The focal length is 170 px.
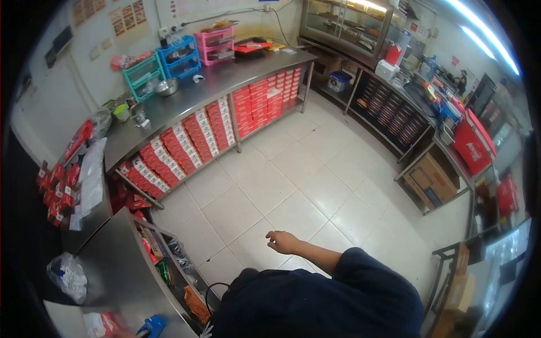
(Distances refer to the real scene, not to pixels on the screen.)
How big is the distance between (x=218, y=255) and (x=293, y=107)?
5.738 feet

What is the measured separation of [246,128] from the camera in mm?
1552

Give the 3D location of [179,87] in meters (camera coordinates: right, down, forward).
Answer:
(-0.673, -0.633, 1.040)

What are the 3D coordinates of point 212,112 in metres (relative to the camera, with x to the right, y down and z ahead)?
(-0.418, -0.434, 1.152)

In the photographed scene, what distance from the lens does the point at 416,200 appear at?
143.1cm

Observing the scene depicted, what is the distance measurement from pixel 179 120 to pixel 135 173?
0.498m

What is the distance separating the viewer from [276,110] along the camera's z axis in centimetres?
169.0

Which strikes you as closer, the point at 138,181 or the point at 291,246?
the point at 291,246

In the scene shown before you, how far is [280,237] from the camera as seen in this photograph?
0.497 metres

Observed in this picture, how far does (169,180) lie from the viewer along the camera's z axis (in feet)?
4.108

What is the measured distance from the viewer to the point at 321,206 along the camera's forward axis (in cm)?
149.6

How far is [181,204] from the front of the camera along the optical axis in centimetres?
140.1

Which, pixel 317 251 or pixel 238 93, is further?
pixel 238 93

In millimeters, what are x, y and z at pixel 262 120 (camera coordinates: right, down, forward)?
(-82, -502, 1617)

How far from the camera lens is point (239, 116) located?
4.559ft

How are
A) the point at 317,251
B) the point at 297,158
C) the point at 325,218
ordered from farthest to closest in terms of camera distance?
the point at 297,158, the point at 325,218, the point at 317,251

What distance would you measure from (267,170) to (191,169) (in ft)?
2.280

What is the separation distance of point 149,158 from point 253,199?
2.983ft

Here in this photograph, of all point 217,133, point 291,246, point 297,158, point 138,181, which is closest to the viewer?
point 291,246

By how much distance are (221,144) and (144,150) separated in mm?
697

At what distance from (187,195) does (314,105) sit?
6.159 feet

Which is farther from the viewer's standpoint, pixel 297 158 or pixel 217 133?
pixel 297 158

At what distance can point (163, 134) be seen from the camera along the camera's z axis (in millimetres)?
940
